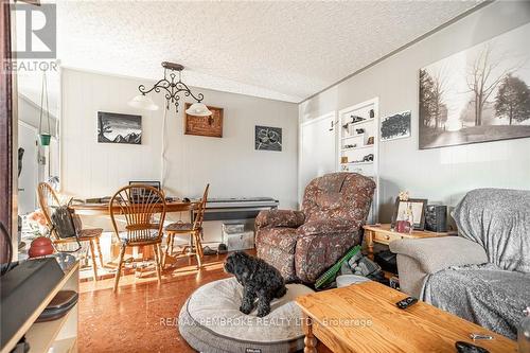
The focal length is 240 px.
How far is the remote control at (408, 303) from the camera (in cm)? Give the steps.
Edge pixels: (397, 307), (416, 298)
True span parallel to the image plane ~ 9.6 cm
Span in the image = sqrt((416 - 397)**2 + (307 - 298)**2) = 21 px
Distance from the camera = focal length * true span / span in the image = 240 * 9.6 / 21 = 109.7 cm
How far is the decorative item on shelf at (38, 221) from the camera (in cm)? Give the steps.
Edge pixels: (32, 212), (42, 235)
True span parallel to the image plane ~ 23.1 cm
Span in the image = sqrt((42 - 32)**2 + (235 - 212)**2) = 25 px
Distance from the camera = focal length * true span / span in the image = 240 * 23.1 / 25 = 221.8 cm
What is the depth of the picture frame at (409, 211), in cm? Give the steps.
Edge pixels: (394, 212), (425, 216)
True span parallel to the image plane ~ 27.3 cm
Span in the image = sqrt((425 - 394)**2 + (216 - 212)**2) = 31 px
Distance from the camera = focal length * true span / span in the image = 240 * 27.3 / 31 = 211.4 cm
